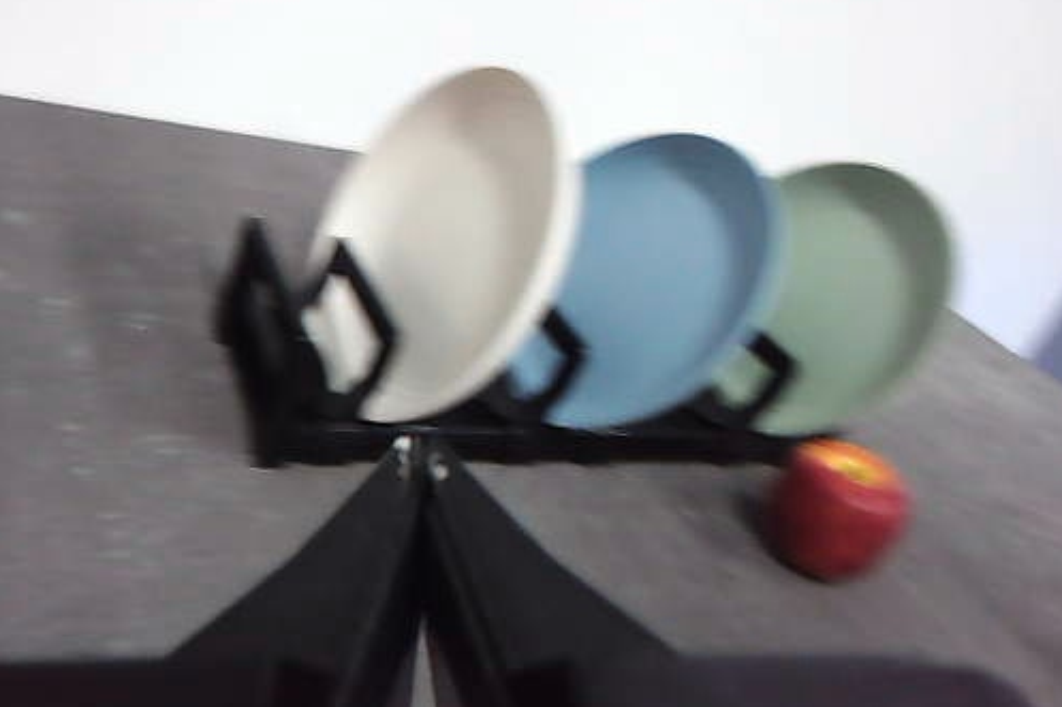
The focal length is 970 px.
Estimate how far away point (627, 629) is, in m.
0.084
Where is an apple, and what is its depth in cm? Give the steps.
Position in the image: (838, 505)
Opposite edges: (806, 573), (867, 451)
Size in pixels = √((867 - 806)² + (573 - 451)²) = 136 px
True size ≈ 7.7 cm
Depth = focal length · true size / size in pixels = 970 · 7.7 / 136 = 54.9 cm
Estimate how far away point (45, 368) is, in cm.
49.0
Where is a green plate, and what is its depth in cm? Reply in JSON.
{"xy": [866, 244], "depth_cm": 65.4}
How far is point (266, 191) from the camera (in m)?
0.758
